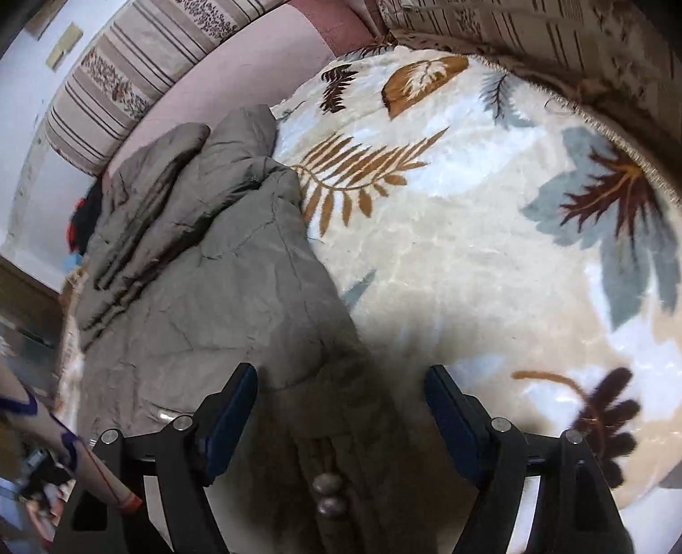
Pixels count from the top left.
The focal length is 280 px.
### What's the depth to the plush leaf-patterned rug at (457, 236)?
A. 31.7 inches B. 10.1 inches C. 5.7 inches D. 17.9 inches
C.

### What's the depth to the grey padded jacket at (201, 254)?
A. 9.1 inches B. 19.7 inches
A.

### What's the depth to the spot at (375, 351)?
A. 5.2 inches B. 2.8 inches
A.

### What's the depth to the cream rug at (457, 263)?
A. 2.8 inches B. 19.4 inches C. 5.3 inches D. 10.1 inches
C.

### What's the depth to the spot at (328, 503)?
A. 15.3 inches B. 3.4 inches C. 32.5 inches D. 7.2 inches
B.

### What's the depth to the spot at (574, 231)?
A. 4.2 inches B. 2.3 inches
A.

